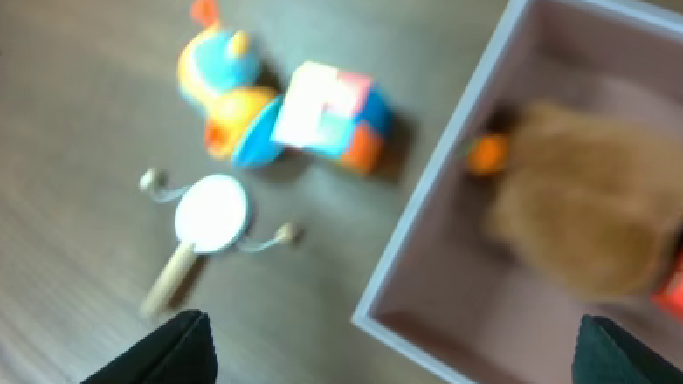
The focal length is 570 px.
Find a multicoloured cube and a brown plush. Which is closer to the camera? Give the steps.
Multicoloured cube: at (334, 117), depth ≈ 33.9 cm
Brown plush: at (601, 180), depth ≈ 26.4 cm
Depths: 26.4 < 33.9
Closer to the camera: brown plush
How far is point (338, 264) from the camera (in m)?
0.368
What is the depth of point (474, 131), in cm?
30.4
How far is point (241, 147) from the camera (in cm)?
35.7
